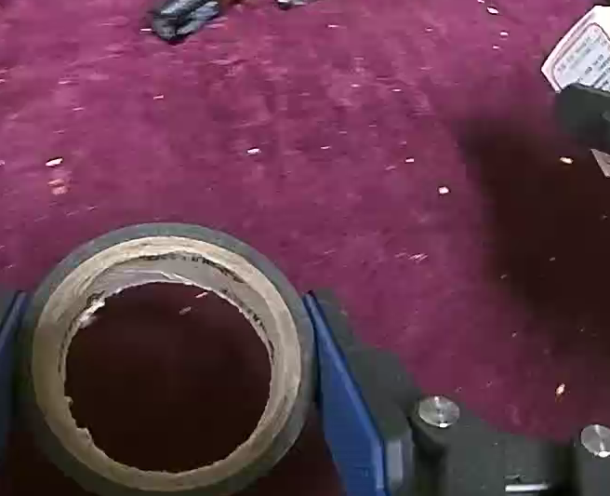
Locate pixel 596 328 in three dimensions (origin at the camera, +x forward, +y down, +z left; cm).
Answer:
(21.4, 3.7, -12.2)

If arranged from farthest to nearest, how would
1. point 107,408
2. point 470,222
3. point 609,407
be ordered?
point 470,222, point 609,407, point 107,408

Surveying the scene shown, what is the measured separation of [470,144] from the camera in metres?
0.254

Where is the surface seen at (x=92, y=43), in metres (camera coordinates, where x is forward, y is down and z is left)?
(0.253, -0.100, 0.103)

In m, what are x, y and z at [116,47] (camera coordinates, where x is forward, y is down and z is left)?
(0.253, -0.097, 0.090)

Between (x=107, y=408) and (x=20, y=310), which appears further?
(x=107, y=408)

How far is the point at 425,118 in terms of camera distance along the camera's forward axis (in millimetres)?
258

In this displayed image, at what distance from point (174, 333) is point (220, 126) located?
0.312 ft

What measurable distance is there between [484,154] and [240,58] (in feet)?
0.409

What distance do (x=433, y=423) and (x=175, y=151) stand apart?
0.172 meters

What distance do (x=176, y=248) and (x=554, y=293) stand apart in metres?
0.167

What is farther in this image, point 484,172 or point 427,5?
point 427,5

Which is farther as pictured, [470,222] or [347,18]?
[347,18]

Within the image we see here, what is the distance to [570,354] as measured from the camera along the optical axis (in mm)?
206

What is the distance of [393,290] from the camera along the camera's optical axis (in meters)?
0.209

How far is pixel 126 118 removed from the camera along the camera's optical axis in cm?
23.1

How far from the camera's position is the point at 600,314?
0.217 meters

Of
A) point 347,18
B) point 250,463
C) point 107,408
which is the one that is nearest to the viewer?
point 250,463

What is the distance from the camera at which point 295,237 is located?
0.701 ft

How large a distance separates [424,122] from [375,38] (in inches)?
2.37

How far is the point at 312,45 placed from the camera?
0.274 metres

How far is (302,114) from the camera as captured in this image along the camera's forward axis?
0.810ft
